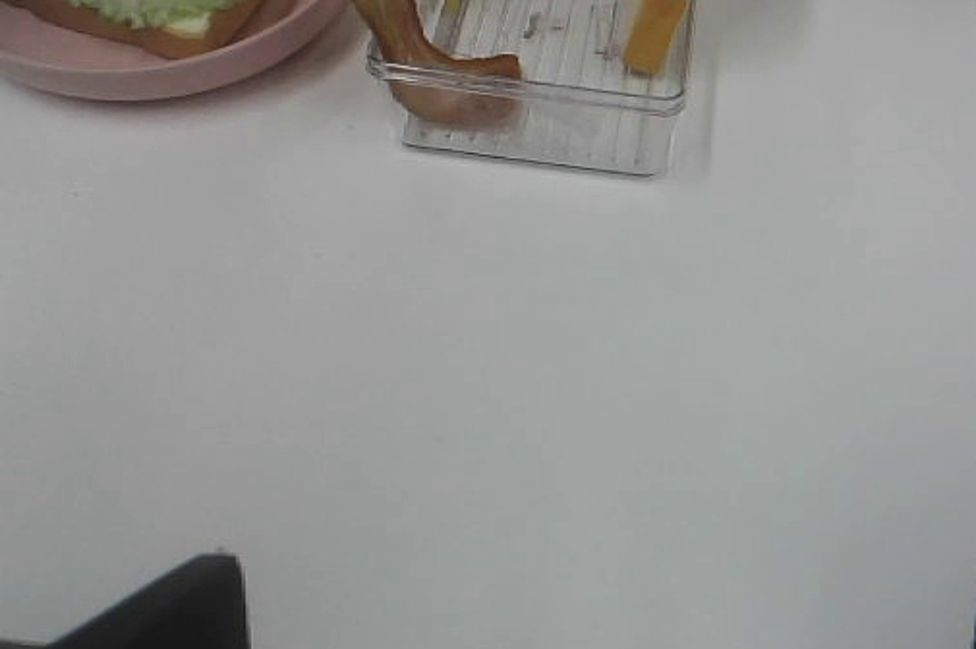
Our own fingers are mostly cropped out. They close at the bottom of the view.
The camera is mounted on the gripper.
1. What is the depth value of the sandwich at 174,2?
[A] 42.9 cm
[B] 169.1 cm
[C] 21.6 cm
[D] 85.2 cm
A
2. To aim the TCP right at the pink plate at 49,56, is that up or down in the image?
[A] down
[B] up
B
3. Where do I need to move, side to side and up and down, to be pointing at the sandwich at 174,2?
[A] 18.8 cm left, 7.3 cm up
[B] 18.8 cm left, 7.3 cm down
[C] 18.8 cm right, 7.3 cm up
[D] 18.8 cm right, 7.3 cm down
A
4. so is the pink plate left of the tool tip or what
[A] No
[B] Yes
B
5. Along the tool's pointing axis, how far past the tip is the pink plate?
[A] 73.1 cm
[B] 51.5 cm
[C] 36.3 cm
C
